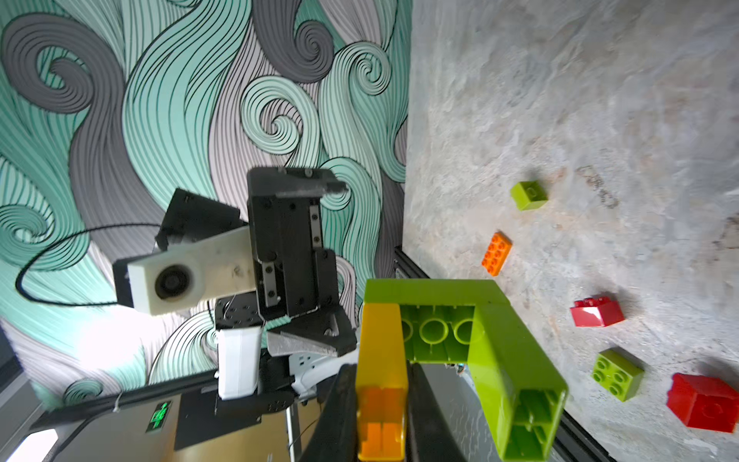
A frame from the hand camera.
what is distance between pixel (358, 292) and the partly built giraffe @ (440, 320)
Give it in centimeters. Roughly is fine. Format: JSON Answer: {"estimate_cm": 79}
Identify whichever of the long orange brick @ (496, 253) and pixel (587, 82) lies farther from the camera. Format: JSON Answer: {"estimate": "long orange brick @ (496, 253)"}
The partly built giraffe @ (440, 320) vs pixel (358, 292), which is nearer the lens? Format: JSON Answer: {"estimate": "partly built giraffe @ (440, 320)"}
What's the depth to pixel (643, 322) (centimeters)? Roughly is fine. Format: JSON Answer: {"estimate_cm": 25}
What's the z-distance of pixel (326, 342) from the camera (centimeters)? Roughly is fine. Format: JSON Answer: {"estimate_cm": 19}
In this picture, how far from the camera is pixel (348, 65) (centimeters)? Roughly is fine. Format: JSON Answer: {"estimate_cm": 66}
